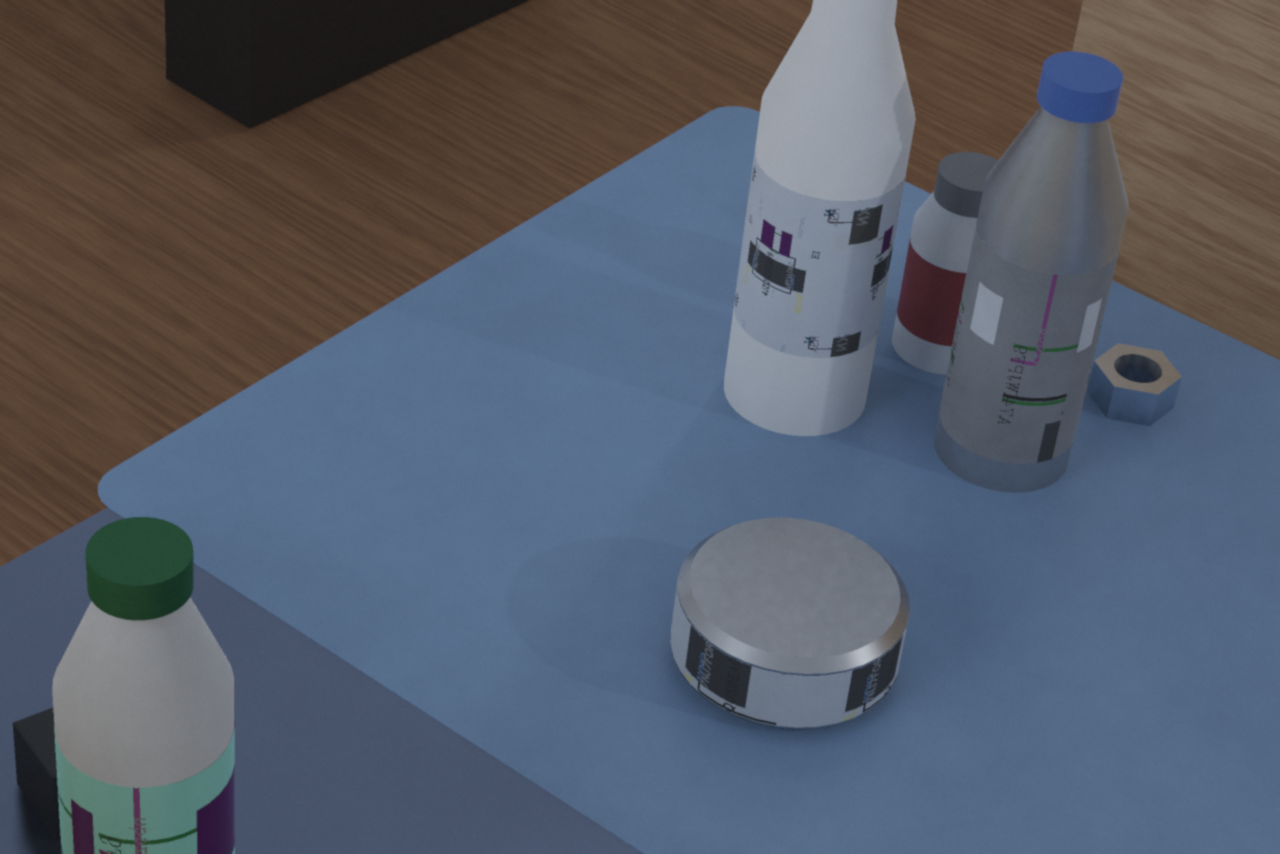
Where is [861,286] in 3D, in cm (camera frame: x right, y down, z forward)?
(8.8, -5.6, 107.1)

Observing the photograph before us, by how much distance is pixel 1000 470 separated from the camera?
1088 mm

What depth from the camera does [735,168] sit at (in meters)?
1.270

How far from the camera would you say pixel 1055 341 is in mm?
1048

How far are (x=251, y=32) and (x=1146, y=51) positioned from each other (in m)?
1.146

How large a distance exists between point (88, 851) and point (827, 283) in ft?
1.297

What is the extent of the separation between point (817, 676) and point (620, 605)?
0.098 m

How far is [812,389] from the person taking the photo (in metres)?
1.097

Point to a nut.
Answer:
(1134, 384)

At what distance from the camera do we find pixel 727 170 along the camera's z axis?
126.8 cm

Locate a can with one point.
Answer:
(789, 623)

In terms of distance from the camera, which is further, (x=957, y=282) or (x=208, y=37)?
(x=208, y=37)

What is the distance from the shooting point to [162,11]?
266.5 centimetres

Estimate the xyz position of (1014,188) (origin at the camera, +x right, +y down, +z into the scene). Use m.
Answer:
(0.141, -0.090, 1.022)

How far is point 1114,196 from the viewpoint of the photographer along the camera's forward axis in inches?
40.28

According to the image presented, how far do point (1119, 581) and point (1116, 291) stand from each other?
0.203 metres

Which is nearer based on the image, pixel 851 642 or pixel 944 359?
pixel 851 642

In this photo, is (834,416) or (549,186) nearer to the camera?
(834,416)

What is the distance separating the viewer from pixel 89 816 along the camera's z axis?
798mm
